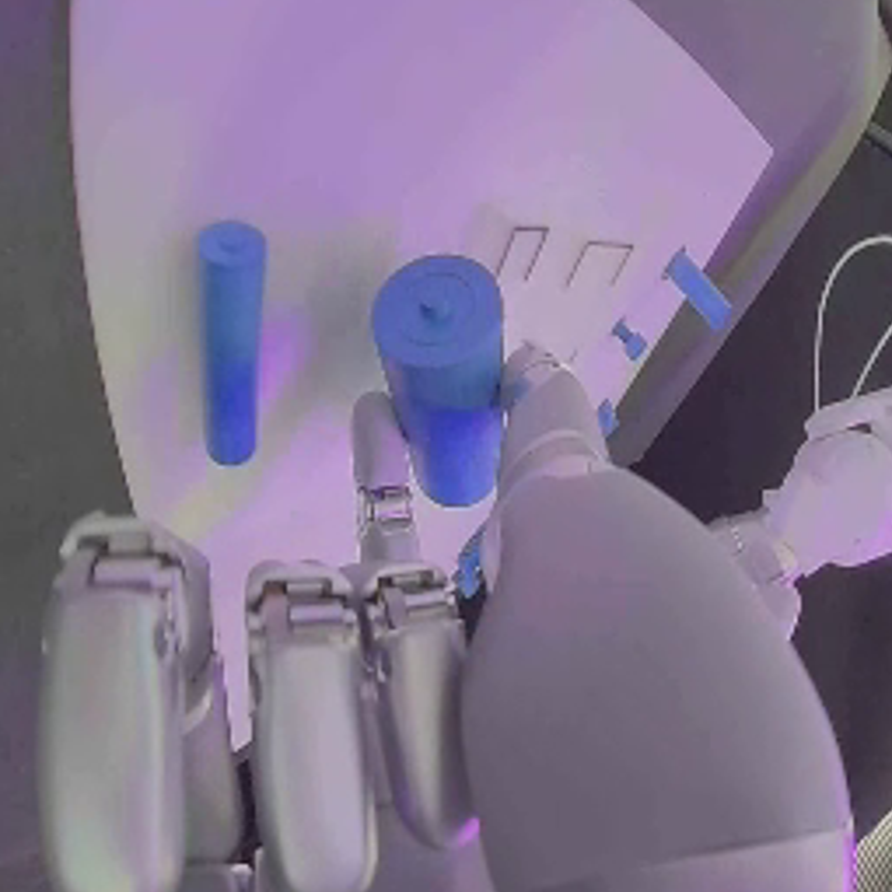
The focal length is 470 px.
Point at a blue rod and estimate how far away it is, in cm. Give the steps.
Pixel: (232, 334)
Opposite edges: (232, 222), (232, 466)
Size in the image = 466 - 222 = 244 px
True size: about 4.8 cm
Distance from the camera = focal length * true size / size in the image = 470 * 4.8 / 244 = 9.2 cm
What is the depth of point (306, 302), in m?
0.116
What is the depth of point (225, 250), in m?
0.077
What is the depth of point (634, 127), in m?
0.157
